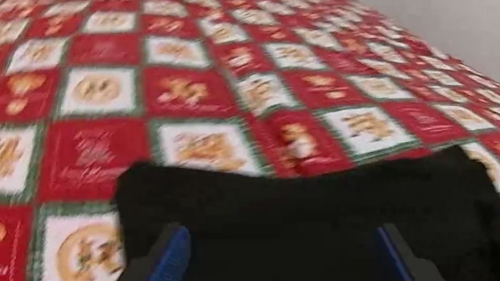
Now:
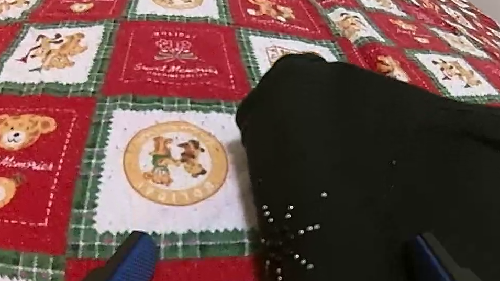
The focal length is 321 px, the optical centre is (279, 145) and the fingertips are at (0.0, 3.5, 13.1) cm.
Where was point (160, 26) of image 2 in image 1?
[82, 126]
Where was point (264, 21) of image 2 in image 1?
[175, 106]
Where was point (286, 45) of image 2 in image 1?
[194, 130]
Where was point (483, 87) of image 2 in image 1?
[395, 136]
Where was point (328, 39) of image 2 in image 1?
[236, 115]
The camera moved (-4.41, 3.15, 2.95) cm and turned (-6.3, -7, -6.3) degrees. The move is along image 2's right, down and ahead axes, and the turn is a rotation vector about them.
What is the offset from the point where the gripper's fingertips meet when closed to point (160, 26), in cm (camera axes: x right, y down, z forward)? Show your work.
In image 1: (82, 126)
Lens distortion: too large to triangulate
Depth by eye: about 22.7 cm
Right of the camera: about -9.3 cm
Down from the camera: about -9.3 cm
Offset = (right, down, depth) - fingertips = (-9.3, -9.3, 22.7) - (0.0, 3.5, 13.1) = (-9.3, -12.8, 9.6) cm
Between the fingers? no
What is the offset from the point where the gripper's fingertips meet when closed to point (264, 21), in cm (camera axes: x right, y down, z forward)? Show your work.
In image 1: (175, 106)
Lens distortion: too large to triangulate
Depth by eye: about 27.5 cm
Right of the camera: about -1.4 cm
Down from the camera: about -11.2 cm
Offset = (right, down, depth) - fingertips = (-1.4, -11.2, 27.5) - (0.0, 3.5, 13.1) = (-1.4, -14.7, 14.4) cm
Between the fingers? no
